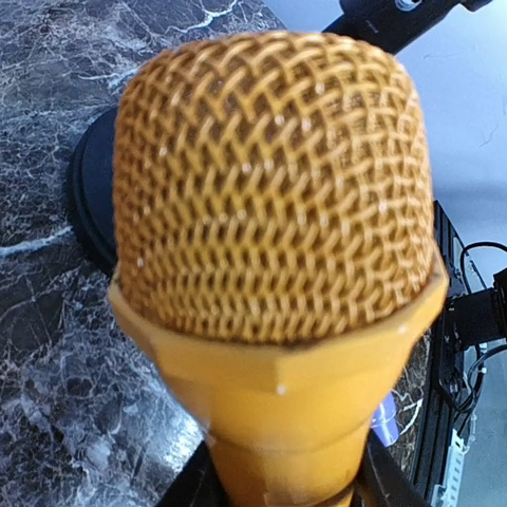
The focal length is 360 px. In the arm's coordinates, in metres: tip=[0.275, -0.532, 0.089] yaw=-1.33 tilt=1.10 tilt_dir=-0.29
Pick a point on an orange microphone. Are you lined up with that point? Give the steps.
Orange microphone: pixel (279, 284)
Going straight down, the gripper lands at: (166, 434)
Gap right in the image ≈ -0.044 m, ignoring height (the point only appears right of the landing spot because of the viewpoint)
Gap up in the image ≈ 0.025 m
Image right, in the arm's axes = (cos(yaw), sin(yaw)) = (cos(-1.33), sin(-1.33)) = (0.238, -0.971)
Image up, in the arm's axes = (-sin(yaw), cos(yaw)) = (0.971, 0.238)
Move = gap right × image right + gap up × image up = -0.044 × (0.238, -0.971) + 0.025 × (0.971, 0.238) = (0.014, 0.049) m
New position = tip + move = (0.275, -0.532) + (0.014, 0.049) = (0.289, -0.483) m
Length of the move = √(0.014² + 0.049²) = 0.051 m
Lined up (within 0.02 m)? 0.051 ≥ 0.02, so no
